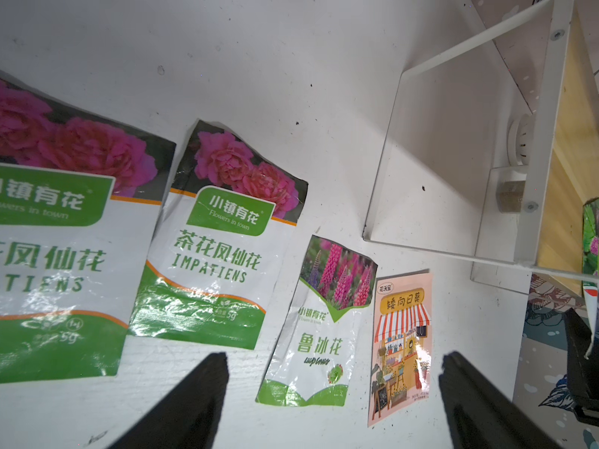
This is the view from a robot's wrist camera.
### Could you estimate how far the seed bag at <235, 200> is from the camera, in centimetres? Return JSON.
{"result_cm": 19.8}

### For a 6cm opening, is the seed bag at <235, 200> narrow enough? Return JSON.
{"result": false}

